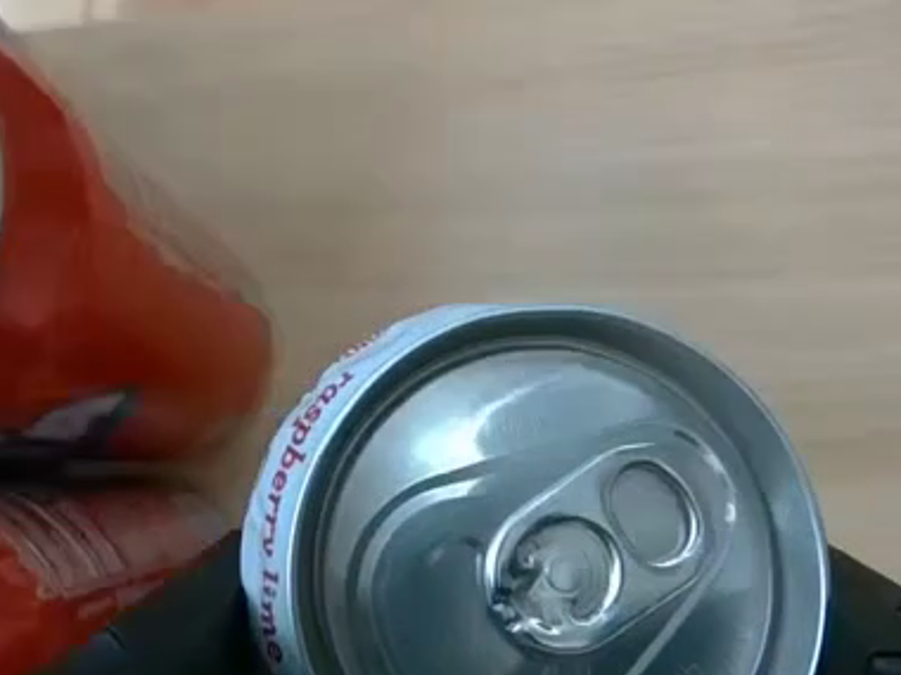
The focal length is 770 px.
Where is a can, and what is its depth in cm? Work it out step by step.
Pixel: (532, 555)
Endpoints: (243, 579), (826, 579)
Size in the image = 826 − 243 = 583 px
True size ≈ 6.1 cm
Distance from the camera = focal length × true size / size in the image = 770 × 6.1 / 583 = 8.1 cm
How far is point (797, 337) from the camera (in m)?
0.203
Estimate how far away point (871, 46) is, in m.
0.205
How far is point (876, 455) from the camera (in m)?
0.198
